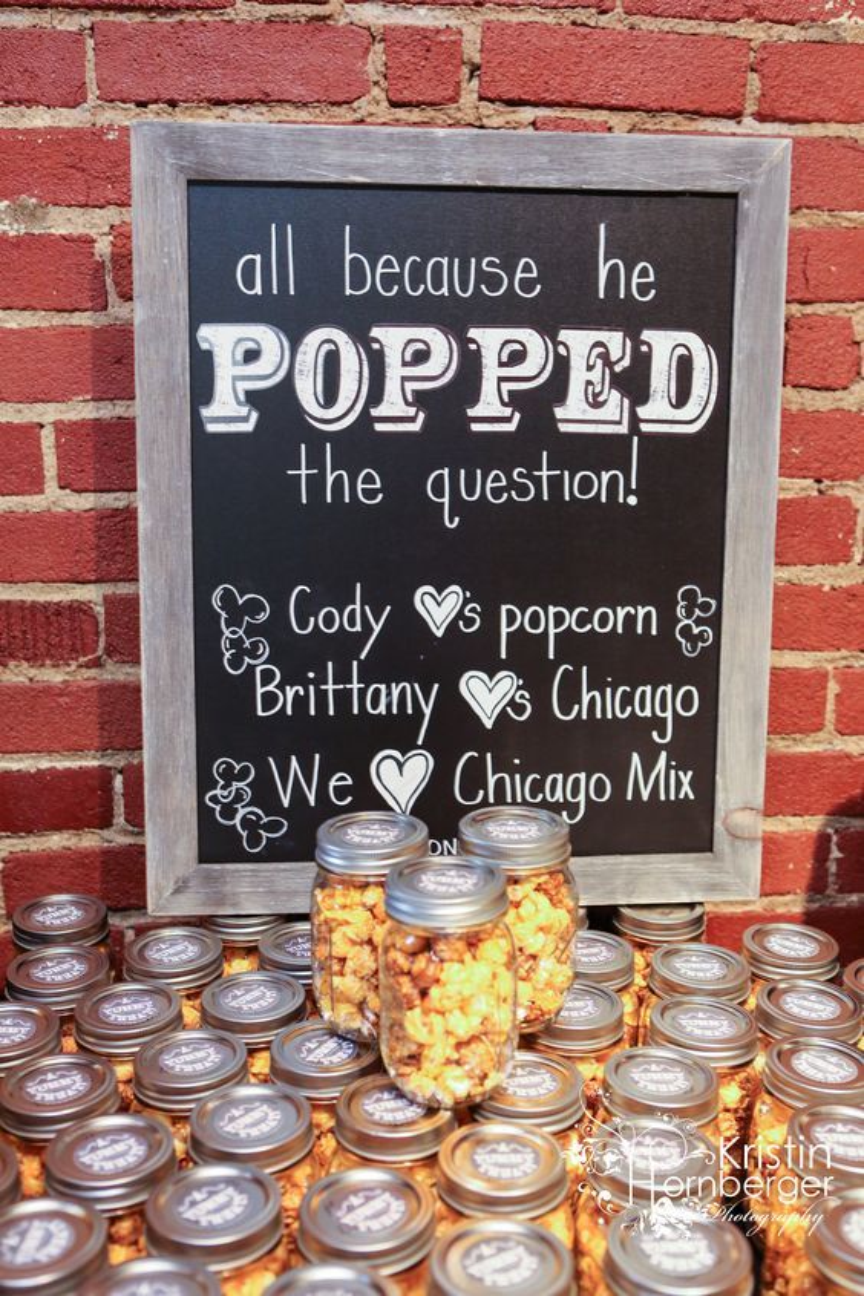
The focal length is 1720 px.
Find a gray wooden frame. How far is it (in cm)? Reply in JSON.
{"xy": [175, 501], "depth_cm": 119.5}
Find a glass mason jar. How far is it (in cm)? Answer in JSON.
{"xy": [448, 982], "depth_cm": 98.1}
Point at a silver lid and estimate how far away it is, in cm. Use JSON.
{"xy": [215, 1215], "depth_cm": 90.5}
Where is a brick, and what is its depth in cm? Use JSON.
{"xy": [230, 62], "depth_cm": 122.2}
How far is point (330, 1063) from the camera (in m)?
1.042
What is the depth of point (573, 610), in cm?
125.3
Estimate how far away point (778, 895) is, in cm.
138.4
